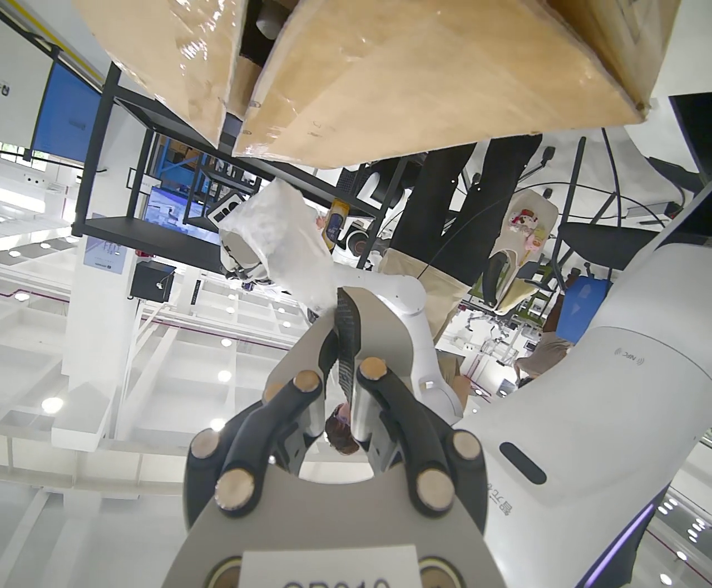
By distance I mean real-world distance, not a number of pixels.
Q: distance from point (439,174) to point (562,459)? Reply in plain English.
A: Roughly 845 millimetres in a straight line.
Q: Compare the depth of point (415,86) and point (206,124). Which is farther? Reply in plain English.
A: The farther one is point (206,124).
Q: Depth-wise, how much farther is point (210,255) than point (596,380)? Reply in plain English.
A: Around 414 millimetres, I think.
